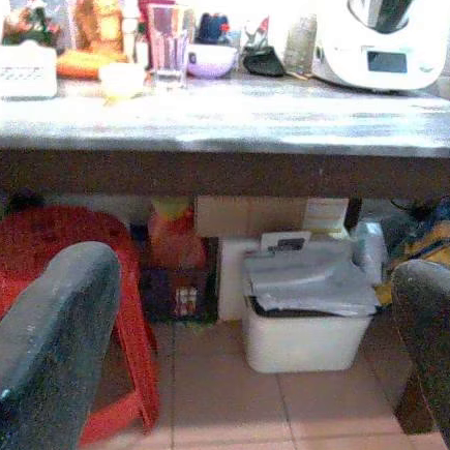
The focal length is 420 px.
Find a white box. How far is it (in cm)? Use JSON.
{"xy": [281, 343], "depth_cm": 103.7}
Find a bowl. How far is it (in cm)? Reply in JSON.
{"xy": [210, 61], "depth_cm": 91.1}
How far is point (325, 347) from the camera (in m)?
1.058
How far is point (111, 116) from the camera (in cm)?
61.3
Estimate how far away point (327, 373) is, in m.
1.113
